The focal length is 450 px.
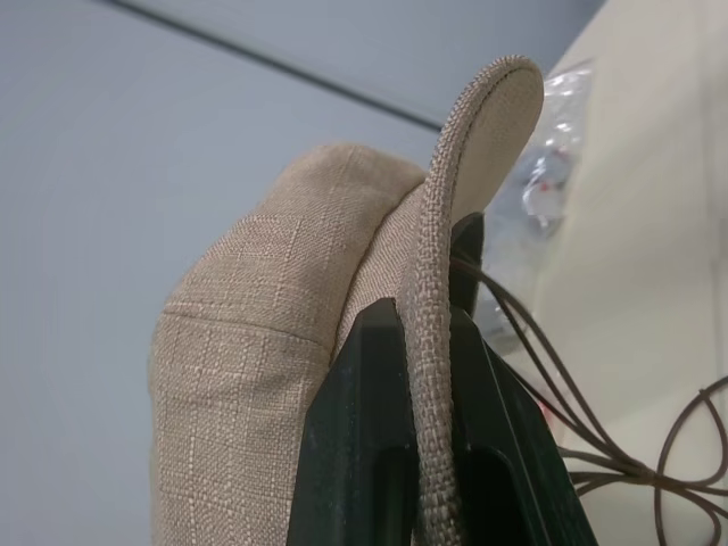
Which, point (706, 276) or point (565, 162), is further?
point (565, 162)

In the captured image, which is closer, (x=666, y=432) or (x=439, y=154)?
(x=439, y=154)

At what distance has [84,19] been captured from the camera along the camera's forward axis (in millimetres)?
828

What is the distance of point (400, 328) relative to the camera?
0.240 ft

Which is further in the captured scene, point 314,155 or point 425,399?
point 314,155

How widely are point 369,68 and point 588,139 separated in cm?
58.1

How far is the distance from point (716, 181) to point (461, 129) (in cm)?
37.4

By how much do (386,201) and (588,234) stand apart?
0.425 m

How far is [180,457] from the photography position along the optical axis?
9.4cm

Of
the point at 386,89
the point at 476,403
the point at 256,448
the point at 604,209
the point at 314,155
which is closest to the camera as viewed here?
the point at 476,403

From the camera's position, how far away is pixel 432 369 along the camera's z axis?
0.211 feet

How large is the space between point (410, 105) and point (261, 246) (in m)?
0.970

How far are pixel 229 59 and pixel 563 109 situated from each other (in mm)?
653

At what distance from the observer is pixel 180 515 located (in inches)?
3.55

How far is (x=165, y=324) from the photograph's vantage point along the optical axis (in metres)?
0.106

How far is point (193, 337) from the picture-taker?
0.102m

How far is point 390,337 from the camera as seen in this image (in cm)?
7.1

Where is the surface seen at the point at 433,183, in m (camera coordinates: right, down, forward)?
(0.012, -0.016, 0.077)

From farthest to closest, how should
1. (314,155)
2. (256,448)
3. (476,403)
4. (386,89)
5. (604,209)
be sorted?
1. (386,89)
2. (604,209)
3. (314,155)
4. (256,448)
5. (476,403)

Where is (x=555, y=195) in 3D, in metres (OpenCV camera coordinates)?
(0.250, -0.105, 0.584)

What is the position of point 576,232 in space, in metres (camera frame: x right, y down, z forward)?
(0.244, -0.049, 0.514)

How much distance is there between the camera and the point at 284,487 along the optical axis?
0.284 feet

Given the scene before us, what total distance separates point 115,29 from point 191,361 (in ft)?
3.247
